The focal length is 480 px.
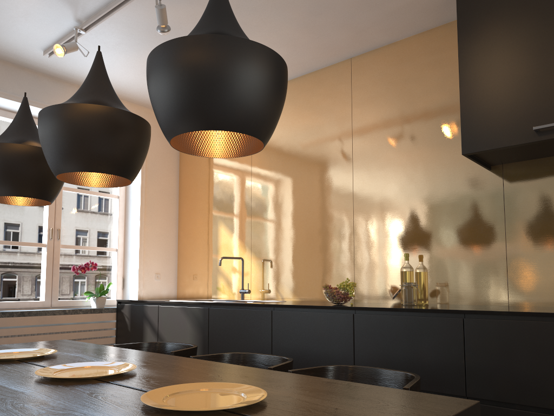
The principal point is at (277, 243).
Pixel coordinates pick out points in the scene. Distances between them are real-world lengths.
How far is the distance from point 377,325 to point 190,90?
1.84 meters

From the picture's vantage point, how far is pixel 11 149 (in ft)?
6.96

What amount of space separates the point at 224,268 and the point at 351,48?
221 centimetres

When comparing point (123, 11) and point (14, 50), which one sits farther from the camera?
point (14, 50)

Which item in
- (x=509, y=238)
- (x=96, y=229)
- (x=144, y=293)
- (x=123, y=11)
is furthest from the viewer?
(x=96, y=229)

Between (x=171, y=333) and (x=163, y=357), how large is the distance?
1705mm

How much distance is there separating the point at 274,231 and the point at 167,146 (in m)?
1.66

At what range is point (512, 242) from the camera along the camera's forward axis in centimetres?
289

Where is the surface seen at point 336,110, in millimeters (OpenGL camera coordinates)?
(475, 1058, -3804)

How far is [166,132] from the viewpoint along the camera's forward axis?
134cm

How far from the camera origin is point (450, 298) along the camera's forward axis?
3.11 m

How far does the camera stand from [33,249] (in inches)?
1838

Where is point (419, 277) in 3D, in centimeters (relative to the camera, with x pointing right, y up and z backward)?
(97, -23, -326)

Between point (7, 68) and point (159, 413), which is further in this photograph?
point (7, 68)

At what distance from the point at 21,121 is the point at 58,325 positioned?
2.23m

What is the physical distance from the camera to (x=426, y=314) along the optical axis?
2.51 m

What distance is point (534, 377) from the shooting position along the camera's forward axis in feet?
7.03

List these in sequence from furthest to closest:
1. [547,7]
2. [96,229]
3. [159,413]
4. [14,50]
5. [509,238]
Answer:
[96,229]
[14,50]
[509,238]
[547,7]
[159,413]

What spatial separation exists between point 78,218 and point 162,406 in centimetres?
5211

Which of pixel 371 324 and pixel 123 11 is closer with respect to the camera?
pixel 371 324

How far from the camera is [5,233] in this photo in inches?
1797

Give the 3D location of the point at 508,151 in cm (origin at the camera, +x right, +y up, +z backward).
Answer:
(130, 52, -268)

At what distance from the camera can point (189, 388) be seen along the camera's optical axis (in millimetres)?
1485
